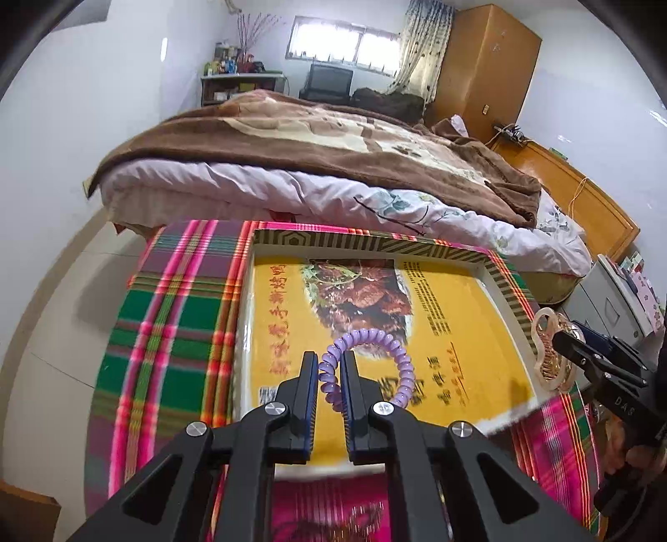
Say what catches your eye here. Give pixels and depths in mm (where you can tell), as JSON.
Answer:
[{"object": "purple spiral hair tie", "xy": [375, 354]}, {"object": "shallow box", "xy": [375, 246], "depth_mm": 299}]

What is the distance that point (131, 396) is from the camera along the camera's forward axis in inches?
5.84

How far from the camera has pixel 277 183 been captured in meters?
0.532

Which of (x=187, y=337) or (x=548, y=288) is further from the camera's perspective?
(x=548, y=288)

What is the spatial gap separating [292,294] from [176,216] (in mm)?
471

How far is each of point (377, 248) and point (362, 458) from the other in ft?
0.865

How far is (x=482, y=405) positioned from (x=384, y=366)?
0.112 metres

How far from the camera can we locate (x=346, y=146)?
785 millimetres

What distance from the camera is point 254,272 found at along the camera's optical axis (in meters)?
0.261

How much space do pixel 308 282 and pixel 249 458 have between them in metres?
0.221

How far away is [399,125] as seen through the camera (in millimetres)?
1567

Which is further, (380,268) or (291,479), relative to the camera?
(380,268)

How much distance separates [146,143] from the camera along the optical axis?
45.3cm

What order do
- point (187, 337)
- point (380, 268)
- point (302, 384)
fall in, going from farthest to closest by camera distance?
point (380, 268) > point (187, 337) > point (302, 384)

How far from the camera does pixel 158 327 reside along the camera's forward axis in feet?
0.646

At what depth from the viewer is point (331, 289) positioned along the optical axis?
10.42 inches

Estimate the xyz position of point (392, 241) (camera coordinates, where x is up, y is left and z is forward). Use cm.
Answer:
(6.1, -7.4, 29.8)

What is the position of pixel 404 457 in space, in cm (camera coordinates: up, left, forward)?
(-4.1, -1.8, 5.2)
